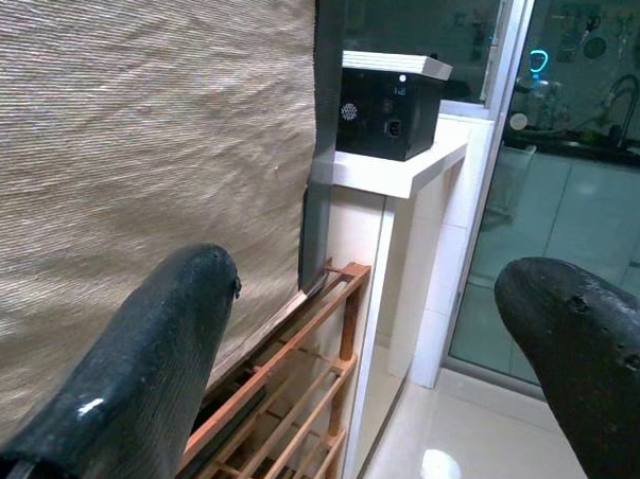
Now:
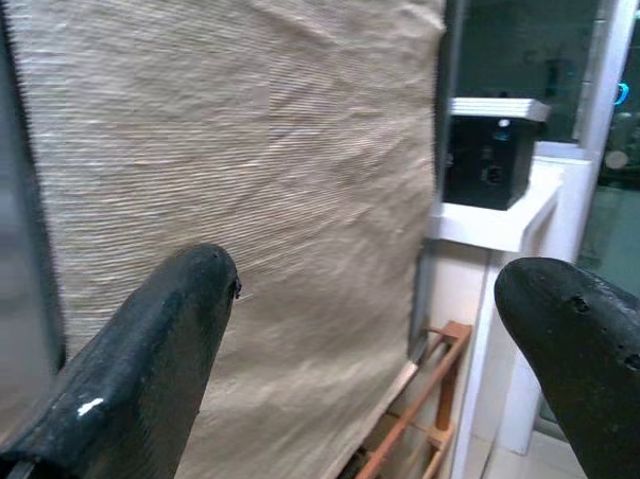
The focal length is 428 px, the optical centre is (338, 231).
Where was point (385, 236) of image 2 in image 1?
[261, 171]
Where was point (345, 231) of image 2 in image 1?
[212, 161]
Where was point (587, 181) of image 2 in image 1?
[491, 140]
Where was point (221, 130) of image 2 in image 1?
[64, 55]
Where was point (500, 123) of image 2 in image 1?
[399, 78]
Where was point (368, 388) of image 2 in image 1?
[251, 308]
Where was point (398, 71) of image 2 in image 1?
[267, 17]
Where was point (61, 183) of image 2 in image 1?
out of view
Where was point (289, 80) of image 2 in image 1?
[138, 13]
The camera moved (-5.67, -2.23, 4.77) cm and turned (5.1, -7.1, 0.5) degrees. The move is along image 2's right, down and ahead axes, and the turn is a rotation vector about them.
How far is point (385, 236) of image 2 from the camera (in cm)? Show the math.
Same point in image 1: (261, 171)
Lens distortion: small
Without the rotation = (261, 171) rotated by (-5.1, 7.1, -0.5) degrees = (315, 211)
Parallax in x = 315 - 385 = -70 px
Pixels from centre = 315 - 338 = -23 px
Depth = (focal length * move right - pixels from centre * move ahead) / parallax = (428 * (-5.67) - (-23) * 4.77) / (-70) = (-2426.76 - (-109.71)) / (-70) = -2317.05 / (-70) = 33.1 cm
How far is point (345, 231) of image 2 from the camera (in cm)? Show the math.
Same point in image 1: (212, 161)
Lens distortion: small
Without the rotation = (212, 161) rotated by (-5.1, 7.1, -0.5) degrees = (268, 202)
Parallax in x = 268 - 345 = -77 px
Pixels from centre = 268 - 338 = -70 px
Depth = (focal length * move right - pixels from centre * move ahead) / parallax = (428 * (-5.67) - (-70) * 4.77) / (-77) = (-2426.76 - (-333.9)) / (-77) = -2092.86 / (-77) = 27.2 cm
